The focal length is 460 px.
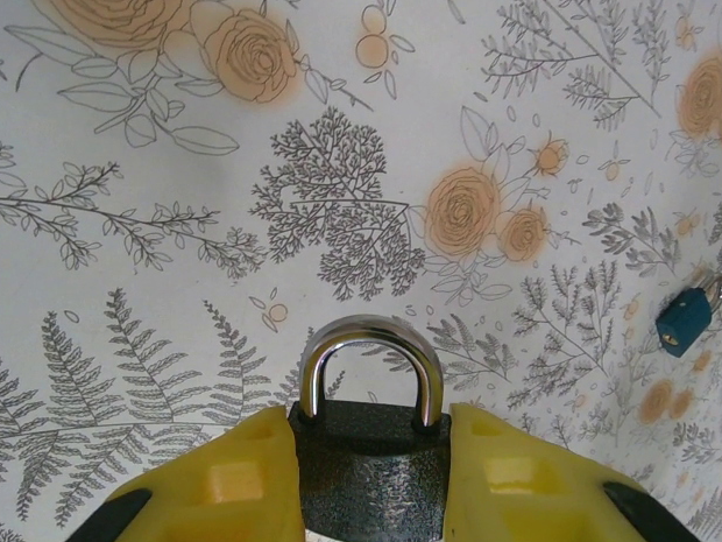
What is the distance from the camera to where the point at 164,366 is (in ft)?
0.538

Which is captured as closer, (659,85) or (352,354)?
(352,354)

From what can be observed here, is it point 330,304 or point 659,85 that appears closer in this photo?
point 330,304

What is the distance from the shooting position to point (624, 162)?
0.783ft

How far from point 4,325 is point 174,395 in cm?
5.8

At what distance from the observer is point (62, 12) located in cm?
12.1

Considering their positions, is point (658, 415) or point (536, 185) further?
point (658, 415)

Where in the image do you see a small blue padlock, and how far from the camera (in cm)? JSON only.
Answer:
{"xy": [688, 318], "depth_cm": 29.8}

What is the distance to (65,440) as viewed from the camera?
0.157 meters

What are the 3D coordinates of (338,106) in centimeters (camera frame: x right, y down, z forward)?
(-0.8, -5.9, 16.1)

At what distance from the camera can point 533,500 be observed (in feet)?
0.195

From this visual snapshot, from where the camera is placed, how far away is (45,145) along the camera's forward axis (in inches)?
5.05

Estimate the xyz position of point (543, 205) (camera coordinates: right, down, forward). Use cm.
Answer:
(9.0, -3.2, 22.2)

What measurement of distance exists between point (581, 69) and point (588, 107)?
0.019m

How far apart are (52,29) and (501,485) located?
0.152 meters

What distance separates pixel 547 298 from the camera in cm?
24.6

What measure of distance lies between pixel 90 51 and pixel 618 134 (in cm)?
23.3

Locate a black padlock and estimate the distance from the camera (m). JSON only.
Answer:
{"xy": [370, 472], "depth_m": 0.079}

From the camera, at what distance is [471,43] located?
0.579 feet

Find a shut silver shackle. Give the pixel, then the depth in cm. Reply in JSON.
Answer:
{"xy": [370, 335], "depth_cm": 8.3}
